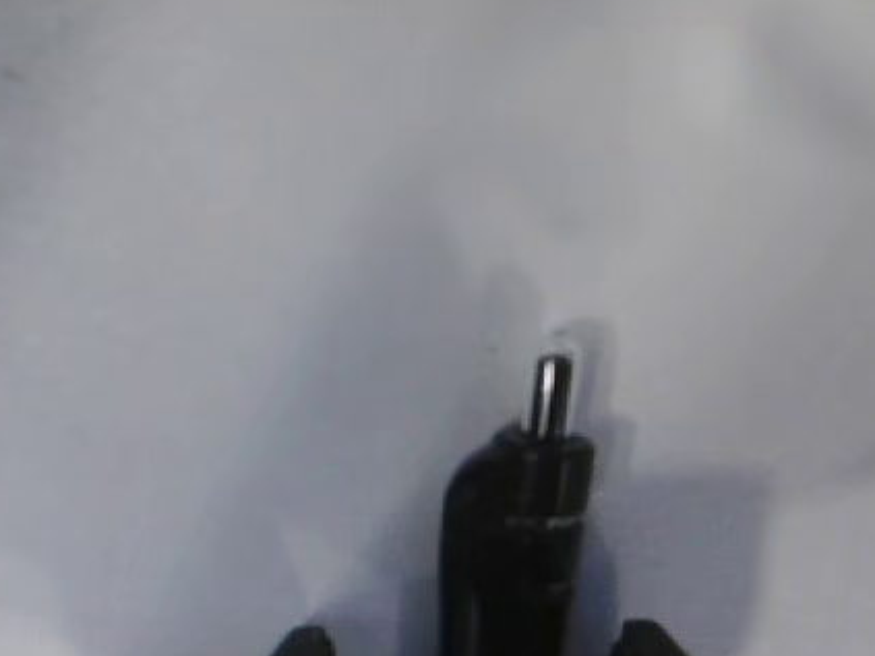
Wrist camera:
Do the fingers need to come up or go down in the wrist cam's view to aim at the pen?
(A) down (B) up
B
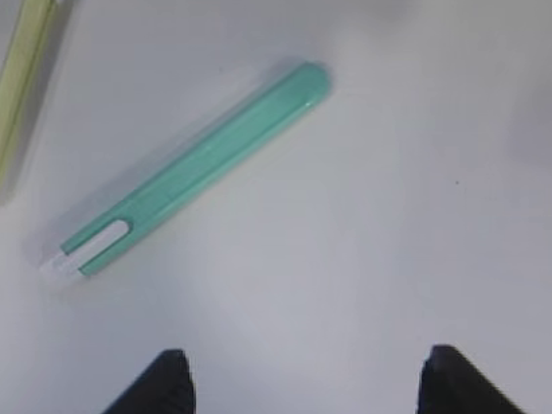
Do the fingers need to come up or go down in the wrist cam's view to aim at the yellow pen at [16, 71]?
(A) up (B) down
A
